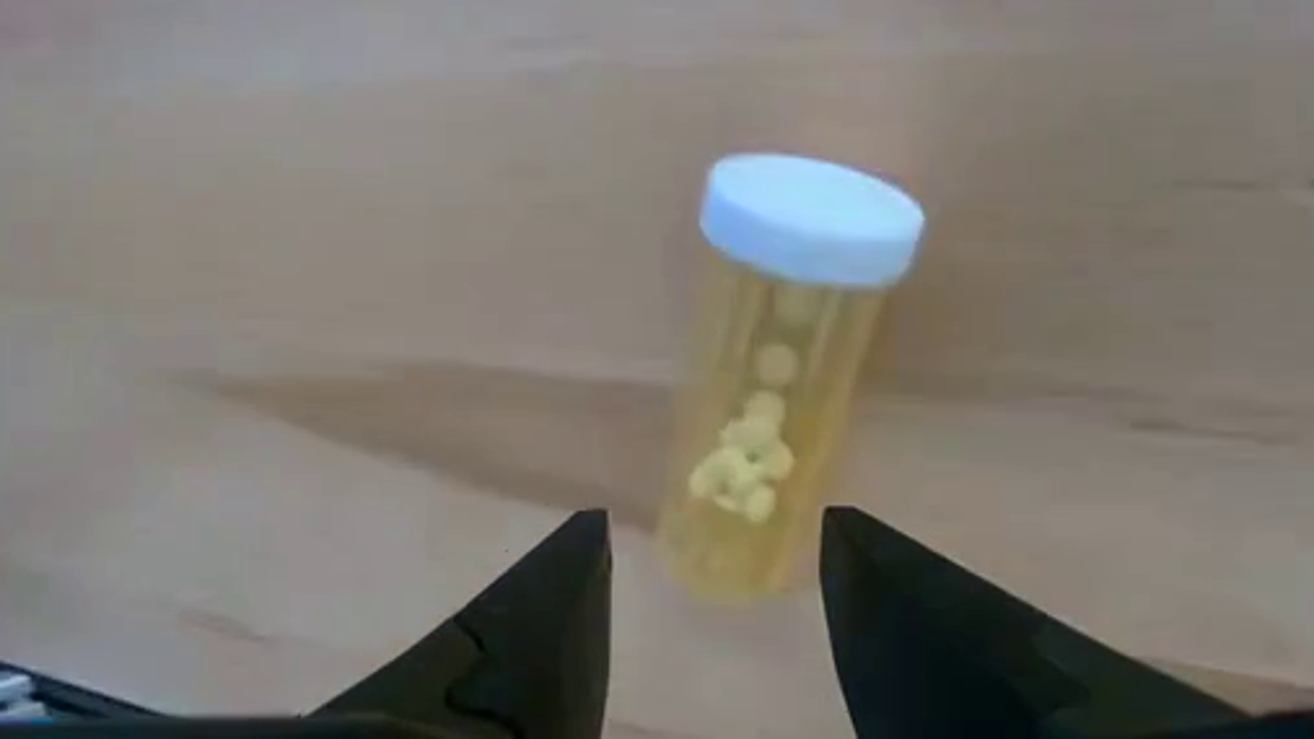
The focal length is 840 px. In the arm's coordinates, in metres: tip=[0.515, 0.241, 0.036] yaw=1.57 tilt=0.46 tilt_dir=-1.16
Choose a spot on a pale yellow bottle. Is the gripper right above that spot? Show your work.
Pale yellow bottle: at (768, 377)
Going straight down, the gripper lands at: (779, 454)
Error right in the image ≈ -0.002 m
Error up in the image ≈ 0.013 m
Image right, in the arm's axes = (cos(yaw), sin(yaw)) = (cos(1.57), sin(1.57)) = (0.001, 1.000)
Image up, in the arm's axes = (-sin(yaw), cos(yaw)) = (-1.000, 0.001)
Move = error right · image right + error up · image up = -0.002 · (0.001, 1.000) + 0.013 · (-1.000, 0.001) = (-0.013, -0.002) m
Goal = tip + move = (0.515, 0.241) + (-0.013, -0.002) = (0.502, 0.239) m
Distance to move = √((-0.013)² + (-0.002)²) = 0.013 m
Lined up (within 0.02 m)? 0.013 < 0.02, so yes
